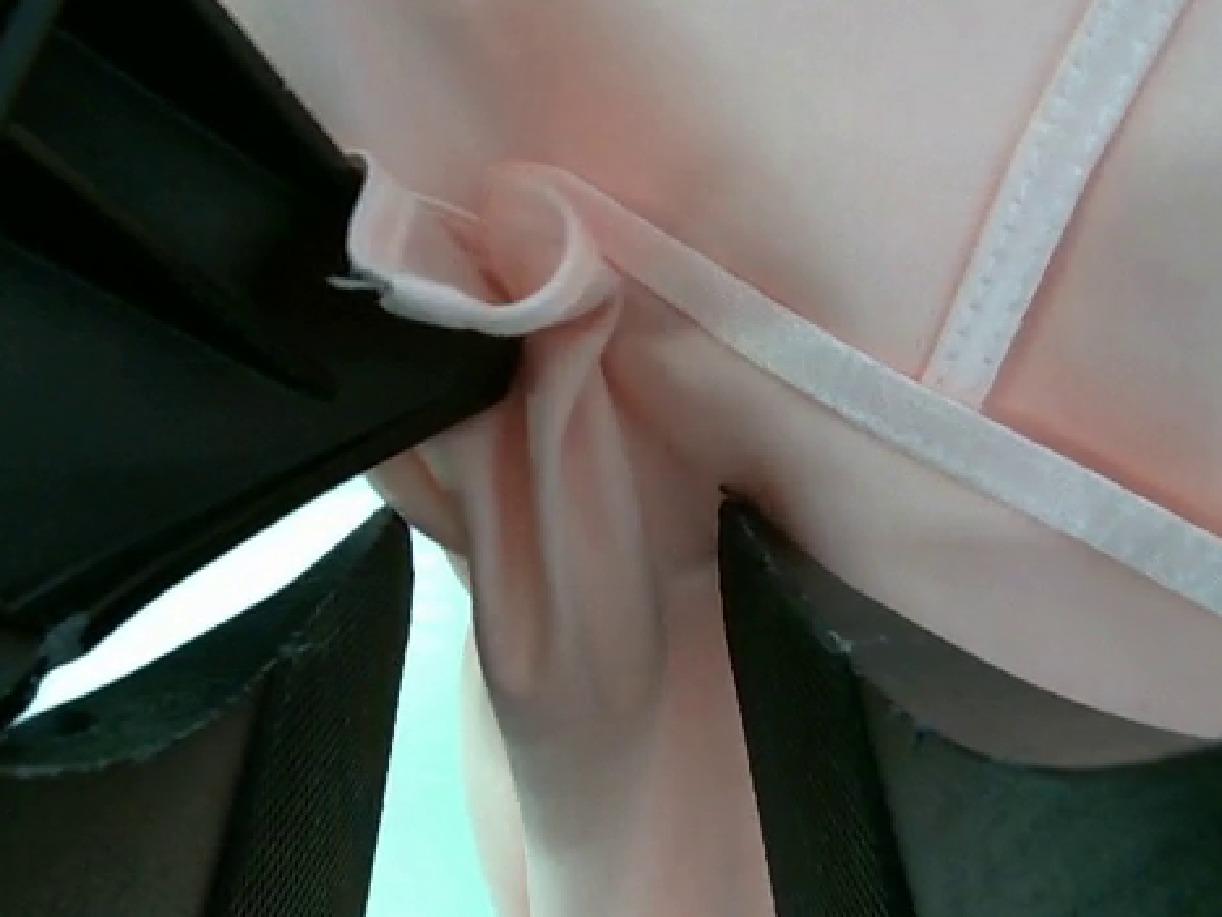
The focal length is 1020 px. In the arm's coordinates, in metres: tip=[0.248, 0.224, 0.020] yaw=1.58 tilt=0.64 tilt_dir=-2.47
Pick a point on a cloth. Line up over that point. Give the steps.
Cloth: pixel (915, 137)
Going straight down, the gripper lands at: (564, 529)
Offset right in the picture ≈ 0.043 m
Offset up in the picture ≈ 0.058 m
Picture right, in the arm's axes = (cos(yaw), sin(yaw)) = (cos(1.58), sin(1.58)) = (-0.009, 1.000)
Picture up, in the arm's axes = (-sin(yaw), cos(yaw)) = (-1.000, -0.009)
Move = offset right * picture right + offset up * picture up = 0.043 * (-0.009, 1.000) + 0.058 * (-1.000, -0.009) = (-0.058, 0.042) m
Goal = tip + move = (0.248, 0.224) + (-0.058, 0.042) = (0.190, 0.266) m
Length of the move = sqrt((-0.058)^2 + 0.042^2) = 0.072 m
Lined up already (within 0.02 m)? 0.072 >= 0.02, so no
